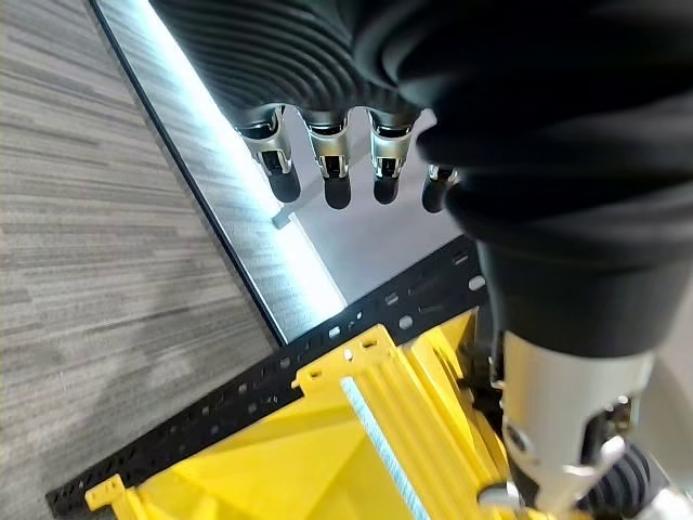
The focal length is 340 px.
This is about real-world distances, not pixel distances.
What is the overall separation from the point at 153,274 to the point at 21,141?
385mm

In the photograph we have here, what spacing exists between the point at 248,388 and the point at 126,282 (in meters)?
0.61

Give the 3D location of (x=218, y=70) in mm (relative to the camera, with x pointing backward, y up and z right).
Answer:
(-79, 49, -32)

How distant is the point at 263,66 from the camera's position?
3.00 inches

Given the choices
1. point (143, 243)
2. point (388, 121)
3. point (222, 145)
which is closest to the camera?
point (388, 121)

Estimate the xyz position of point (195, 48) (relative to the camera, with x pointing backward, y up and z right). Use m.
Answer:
(-0.074, 0.051, -0.034)

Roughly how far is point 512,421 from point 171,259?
93.8cm

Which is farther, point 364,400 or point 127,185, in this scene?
point 127,185

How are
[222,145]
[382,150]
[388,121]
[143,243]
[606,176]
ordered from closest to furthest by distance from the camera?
[606,176] → [388,121] → [382,150] → [143,243] → [222,145]

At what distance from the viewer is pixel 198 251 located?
37.60 inches

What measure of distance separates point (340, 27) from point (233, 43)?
0.03 meters

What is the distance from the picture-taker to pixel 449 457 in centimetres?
21.7

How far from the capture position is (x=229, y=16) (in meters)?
0.06

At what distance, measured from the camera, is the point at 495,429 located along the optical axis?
0.819 ft

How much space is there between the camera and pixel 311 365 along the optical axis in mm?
259

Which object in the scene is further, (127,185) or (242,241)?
(242,241)

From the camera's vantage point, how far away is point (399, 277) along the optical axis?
0.24 m

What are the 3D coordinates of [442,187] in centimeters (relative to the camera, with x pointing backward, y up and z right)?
(-15.4, 4.2, 4.1)

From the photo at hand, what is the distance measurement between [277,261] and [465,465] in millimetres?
1058

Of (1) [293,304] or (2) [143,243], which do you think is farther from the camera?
(1) [293,304]

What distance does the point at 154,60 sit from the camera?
1.24 m

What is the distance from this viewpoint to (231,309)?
938 mm
